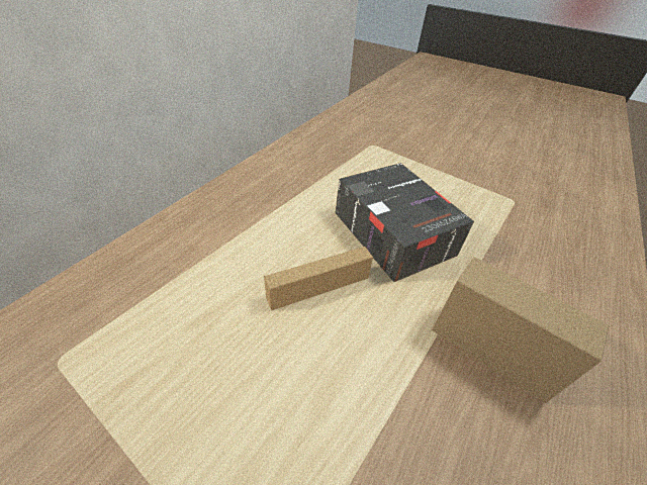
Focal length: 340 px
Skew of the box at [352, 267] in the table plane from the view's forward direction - 62 degrees
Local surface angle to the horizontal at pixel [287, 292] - 90 degrees
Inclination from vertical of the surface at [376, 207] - 89 degrees
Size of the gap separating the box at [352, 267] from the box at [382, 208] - 2.3 centimetres
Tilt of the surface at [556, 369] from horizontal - 90 degrees
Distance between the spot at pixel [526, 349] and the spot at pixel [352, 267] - 17.5 centimetres
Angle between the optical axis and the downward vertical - 46 degrees
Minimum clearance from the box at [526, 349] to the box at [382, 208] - 5.4 centimetres
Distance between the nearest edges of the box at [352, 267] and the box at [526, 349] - 8.9 centimetres
